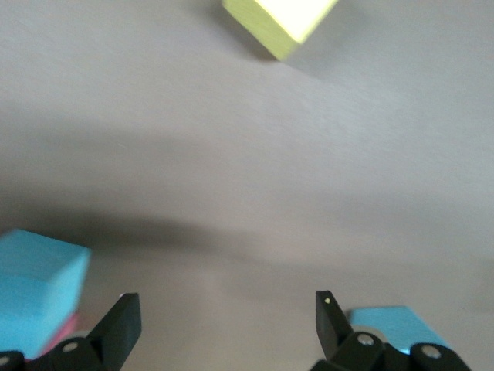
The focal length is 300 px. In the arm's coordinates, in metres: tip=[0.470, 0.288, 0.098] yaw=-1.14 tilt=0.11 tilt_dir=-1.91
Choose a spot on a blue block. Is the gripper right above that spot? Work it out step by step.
Blue block: at (43, 270)
Going straight down, the gripper lands at: (226, 232)
Offset right in the picture ≈ -0.129 m
Offset up in the picture ≈ -0.006 m
Picture right, in the arm's axes = (cos(yaw), sin(yaw)) = (cos(-1.14), sin(-1.14)) = (0.418, -0.909)
Picture up, in the arm's axes = (-sin(yaw), cos(yaw)) = (0.909, 0.418)
Move = offset right × picture right + offset up × picture up = -0.129 × (0.418, -0.909) + (-0.006) × (0.909, 0.418) = (-0.059, 0.115) m
New position = tip + move = (0.470, 0.288) + (-0.059, 0.115) = (0.411, 0.403) m
Length of the move = √((-0.059)² + 0.115²) = 0.129 m
Lined up (within 0.02 m)? 0.129 ≥ 0.02, so no
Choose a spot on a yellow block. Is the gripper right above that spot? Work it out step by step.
Yellow block: at (282, 23)
Going straight down, the gripper lands at: (226, 232)
Offset right in the picture ≈ 0.038 m
Offset up in the picture ≈ 0.154 m
Picture right, in the arm's axes = (cos(yaw), sin(yaw)) = (cos(-1.14), sin(-1.14)) = (0.418, -0.909)
Picture up, in the arm's axes = (-sin(yaw), cos(yaw)) = (0.909, 0.418)
Move = offset right × picture right + offset up × picture up = 0.038 × (0.418, -0.909) + 0.154 × (0.909, 0.418) = (0.156, 0.030) m
New position = tip + move = (0.470, 0.288) + (0.156, 0.030) = (0.626, 0.318) m
Length of the move = √(0.156² + 0.030²) = 0.159 m
Lined up (within 0.02 m)? 0.159 ≥ 0.02, so no
